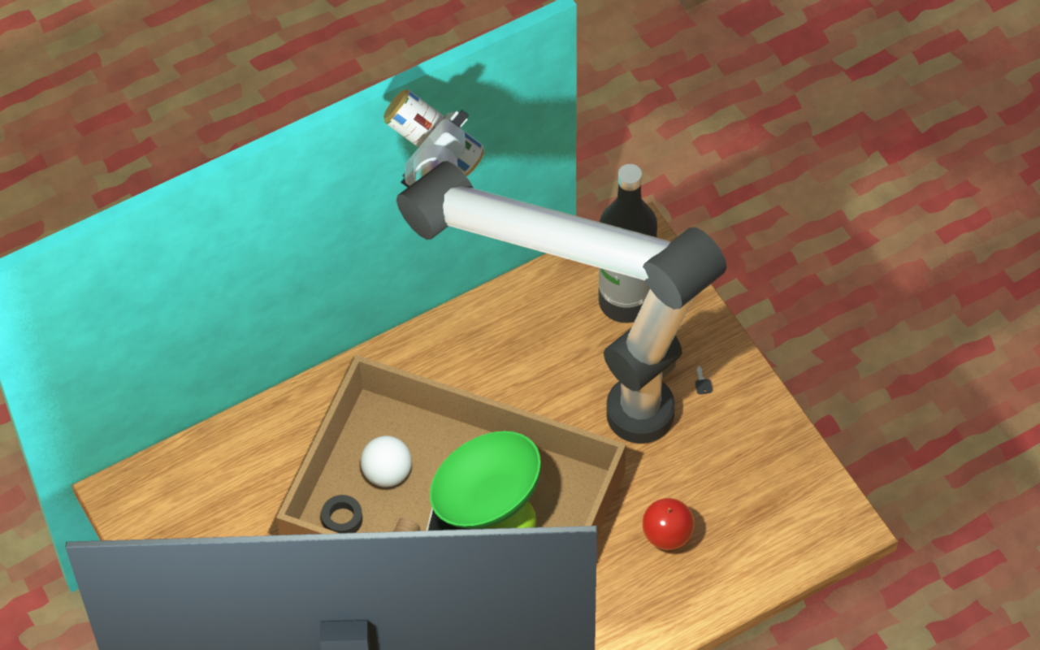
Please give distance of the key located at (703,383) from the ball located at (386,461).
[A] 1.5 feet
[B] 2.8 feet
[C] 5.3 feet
A

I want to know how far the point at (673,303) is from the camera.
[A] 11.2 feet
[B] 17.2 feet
A

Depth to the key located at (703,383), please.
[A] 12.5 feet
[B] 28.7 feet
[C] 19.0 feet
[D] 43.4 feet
A

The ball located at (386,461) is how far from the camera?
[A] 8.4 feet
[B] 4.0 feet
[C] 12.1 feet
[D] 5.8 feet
C

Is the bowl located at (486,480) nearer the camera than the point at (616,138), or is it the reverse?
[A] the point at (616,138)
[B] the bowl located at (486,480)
B

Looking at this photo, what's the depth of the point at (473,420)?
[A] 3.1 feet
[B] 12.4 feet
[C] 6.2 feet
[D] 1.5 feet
B

